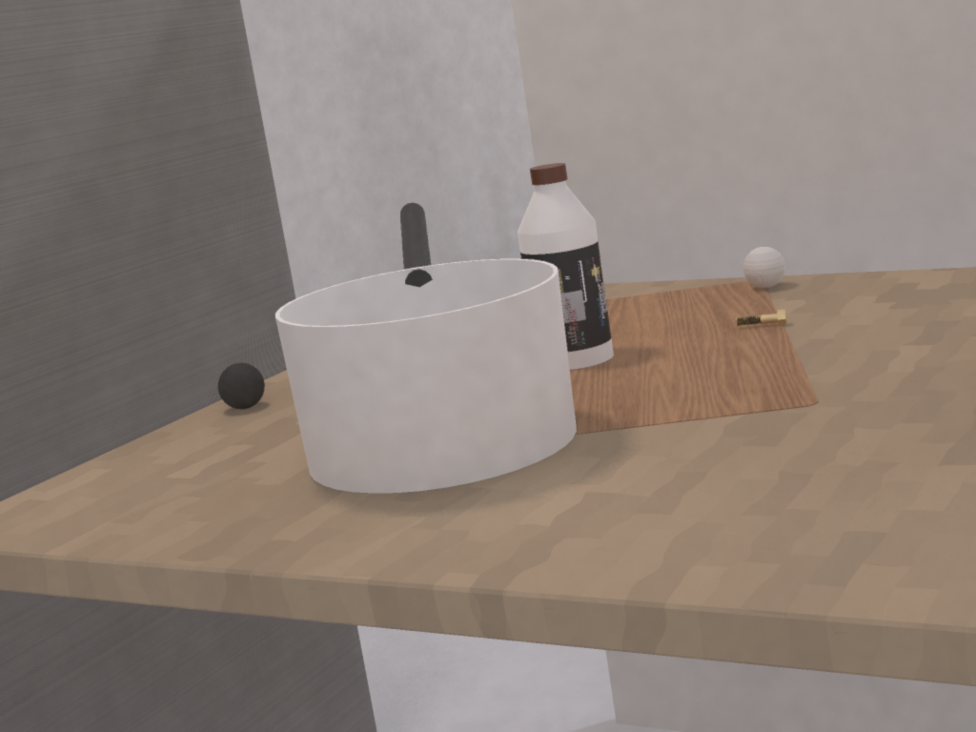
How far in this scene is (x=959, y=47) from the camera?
5.056 ft

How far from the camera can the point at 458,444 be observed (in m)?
0.956

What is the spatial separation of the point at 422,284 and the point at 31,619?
1.927 ft

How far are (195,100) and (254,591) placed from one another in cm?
90.3

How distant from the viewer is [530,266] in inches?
42.47

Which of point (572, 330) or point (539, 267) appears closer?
point (539, 267)

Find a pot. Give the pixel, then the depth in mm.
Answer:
(429, 371), 942 mm

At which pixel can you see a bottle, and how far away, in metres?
[576,259], 1.197 metres

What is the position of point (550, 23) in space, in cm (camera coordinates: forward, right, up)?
(176.5, 7.5, 41.2)

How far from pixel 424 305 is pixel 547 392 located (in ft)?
0.587

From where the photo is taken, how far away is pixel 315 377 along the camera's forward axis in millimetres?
973

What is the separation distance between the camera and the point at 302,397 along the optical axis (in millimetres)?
996

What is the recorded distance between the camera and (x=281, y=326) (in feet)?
3.263

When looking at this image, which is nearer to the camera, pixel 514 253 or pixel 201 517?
pixel 201 517

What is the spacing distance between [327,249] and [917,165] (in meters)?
3.777

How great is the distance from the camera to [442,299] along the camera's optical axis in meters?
1.128

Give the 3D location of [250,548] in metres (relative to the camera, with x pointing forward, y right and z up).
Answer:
(0.907, -0.147, -0.113)

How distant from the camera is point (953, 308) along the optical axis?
1223 mm

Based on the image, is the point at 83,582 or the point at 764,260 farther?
the point at 764,260
